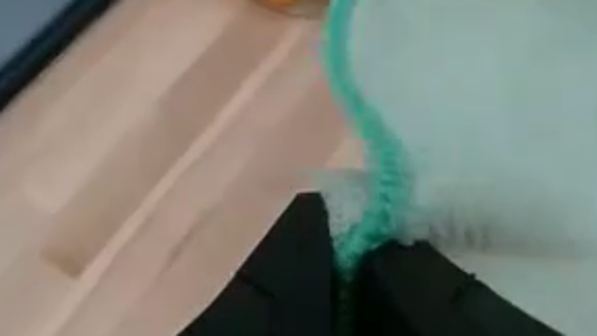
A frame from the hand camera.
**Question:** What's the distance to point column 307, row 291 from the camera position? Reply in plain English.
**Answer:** From the viewpoint of this photo, point column 307, row 291 is 74 millimetres away.

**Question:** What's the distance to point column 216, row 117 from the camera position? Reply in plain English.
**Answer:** From the viewpoint of this photo, point column 216, row 117 is 525 millimetres away.

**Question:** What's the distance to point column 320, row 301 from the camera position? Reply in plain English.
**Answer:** From the viewpoint of this photo, point column 320, row 301 is 72 millimetres away.

